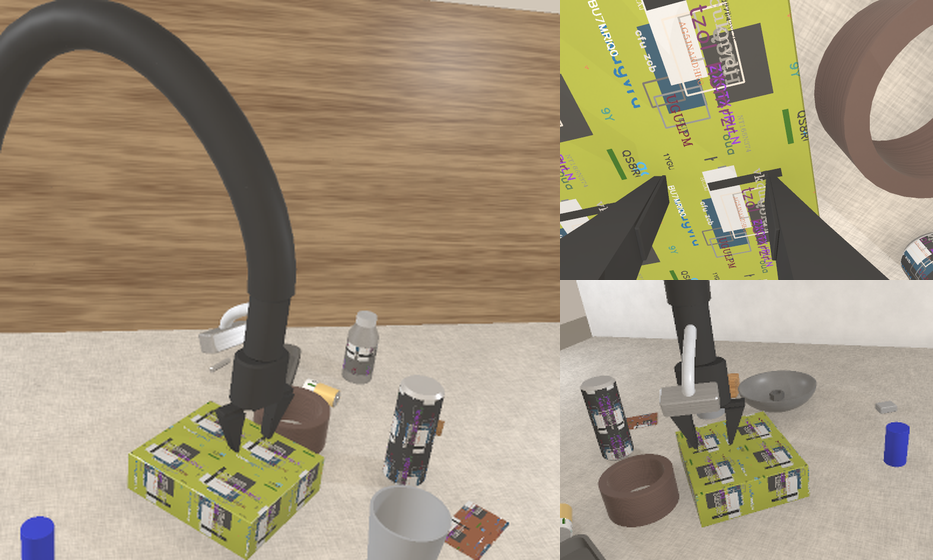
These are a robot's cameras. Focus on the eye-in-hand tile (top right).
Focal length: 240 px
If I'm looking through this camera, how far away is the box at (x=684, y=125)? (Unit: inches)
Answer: 4.1
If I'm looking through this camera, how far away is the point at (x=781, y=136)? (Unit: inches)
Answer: 4.2
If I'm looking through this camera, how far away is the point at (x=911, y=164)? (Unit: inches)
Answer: 5.3
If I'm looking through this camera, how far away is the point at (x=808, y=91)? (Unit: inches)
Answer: 5.9
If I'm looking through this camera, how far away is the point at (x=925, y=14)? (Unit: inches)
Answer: 3.6
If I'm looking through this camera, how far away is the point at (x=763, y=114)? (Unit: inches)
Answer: 4.0
